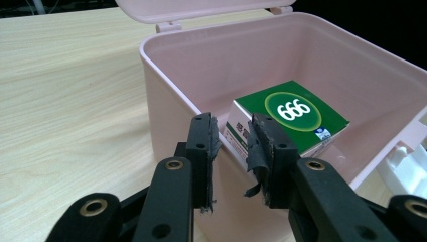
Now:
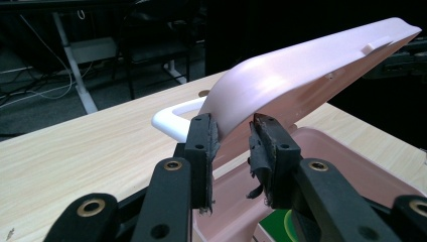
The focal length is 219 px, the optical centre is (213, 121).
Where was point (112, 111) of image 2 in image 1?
[71, 15]
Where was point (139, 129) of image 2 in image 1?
[103, 35]
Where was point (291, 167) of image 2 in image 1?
on the gripper
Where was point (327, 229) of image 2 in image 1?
on the gripper
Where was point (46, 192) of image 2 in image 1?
out of view
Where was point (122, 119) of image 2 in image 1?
[83, 24]
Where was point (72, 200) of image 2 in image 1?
[8, 89]
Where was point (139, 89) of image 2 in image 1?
hidden
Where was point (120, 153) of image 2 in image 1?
[77, 53]
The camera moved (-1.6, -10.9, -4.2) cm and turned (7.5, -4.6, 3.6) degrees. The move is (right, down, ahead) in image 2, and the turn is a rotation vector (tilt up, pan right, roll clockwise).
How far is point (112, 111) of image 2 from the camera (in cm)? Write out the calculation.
In image 1: (71, 15)
Lens distortion: small
With the camera's turn undone = (71, 15) rotated by (-7.5, 4.6, -3.6) degrees = (96, 60)
Disparity in y = 60 − 111 = -51 px
Pixels from centre = 60 − 121 = -61 px
Depth = (focal length × move down − pixels from centre × move ahead) / disparity = (219 × (-10.9) − (-61) × (-4.2)) / (-51) = (-2387.1 − 256.2) / (-51) = -2643.3 / (-51) = 51.8 cm
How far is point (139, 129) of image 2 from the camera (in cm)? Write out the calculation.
In image 1: (103, 35)
Lens distortion: small
With the camera's turn undone = (103, 35) rotated by (-7.5, 4.6, -3.6) degrees = (124, 75)
Disparity in y = 75 − 129 = -54 px
Pixels from centre = 75 − 121 = -46 px
Depth = (focal length × move down − pixels from centre × move ahead) / disparity = (219 × (-10.9) − (-46) × (-4.2)) / (-54) = (-2387.1 − 193.2) / (-54) = -2580.3 / (-54) = 47.8 cm
